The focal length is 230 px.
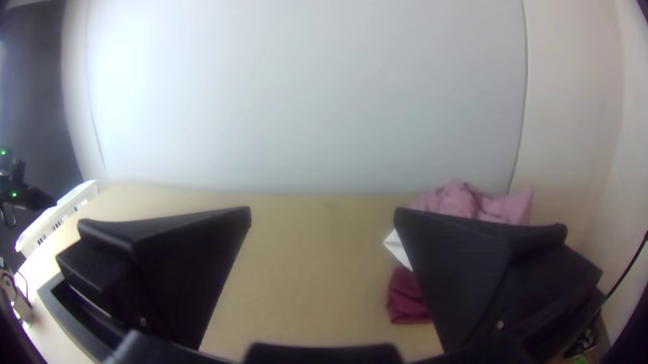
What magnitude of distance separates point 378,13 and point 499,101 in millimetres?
427

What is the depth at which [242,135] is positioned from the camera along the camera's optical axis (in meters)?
0.634

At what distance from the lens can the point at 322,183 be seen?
666 mm

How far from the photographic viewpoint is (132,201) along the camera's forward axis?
21.45 inches

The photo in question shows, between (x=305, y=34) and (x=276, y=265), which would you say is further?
(x=305, y=34)

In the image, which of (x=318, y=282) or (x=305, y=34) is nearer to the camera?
(x=318, y=282)

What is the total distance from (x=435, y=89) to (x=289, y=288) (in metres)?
0.552

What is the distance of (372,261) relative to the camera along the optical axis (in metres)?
0.353

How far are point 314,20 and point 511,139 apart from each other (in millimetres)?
683

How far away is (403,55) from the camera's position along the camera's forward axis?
0.512m

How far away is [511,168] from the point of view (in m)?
0.595

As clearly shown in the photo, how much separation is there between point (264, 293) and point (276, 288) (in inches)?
0.82

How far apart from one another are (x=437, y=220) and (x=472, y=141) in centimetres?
64.0

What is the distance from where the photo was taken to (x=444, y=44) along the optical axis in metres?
0.487

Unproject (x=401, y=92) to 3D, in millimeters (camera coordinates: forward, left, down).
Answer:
(549, -193, -158)

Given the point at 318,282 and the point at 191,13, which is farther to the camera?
the point at 191,13

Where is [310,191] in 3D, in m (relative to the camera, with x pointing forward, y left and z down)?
(0.680, 0.041, 0.110)

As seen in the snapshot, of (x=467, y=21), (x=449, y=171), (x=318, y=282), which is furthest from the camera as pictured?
(x=449, y=171)

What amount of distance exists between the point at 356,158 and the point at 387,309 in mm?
419

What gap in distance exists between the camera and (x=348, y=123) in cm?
59.3

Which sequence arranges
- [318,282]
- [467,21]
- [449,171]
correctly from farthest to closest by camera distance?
[449,171] → [467,21] → [318,282]

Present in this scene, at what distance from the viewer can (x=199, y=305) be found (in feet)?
0.196

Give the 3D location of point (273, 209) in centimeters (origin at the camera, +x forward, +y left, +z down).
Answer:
(51.6, 11.9, 12.6)
